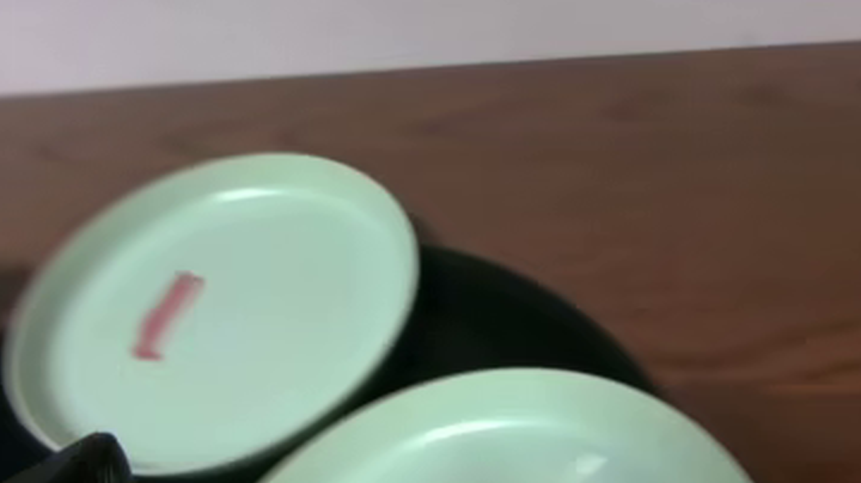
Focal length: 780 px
i wonder if the back plate at (216, 312) is wider than 0.4 meters
Reply YES or NO.
NO
